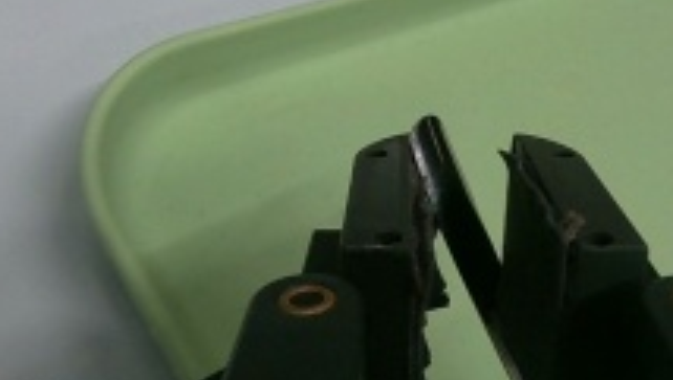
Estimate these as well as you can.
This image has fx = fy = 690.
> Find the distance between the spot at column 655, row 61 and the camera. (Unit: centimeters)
21.8 cm.
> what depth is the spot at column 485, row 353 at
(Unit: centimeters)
14.1 cm.
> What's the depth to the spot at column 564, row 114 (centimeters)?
18.9 cm.
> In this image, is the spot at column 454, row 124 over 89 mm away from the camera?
Yes.
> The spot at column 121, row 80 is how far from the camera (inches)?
5.3 in.
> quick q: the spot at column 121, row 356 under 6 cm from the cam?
No.
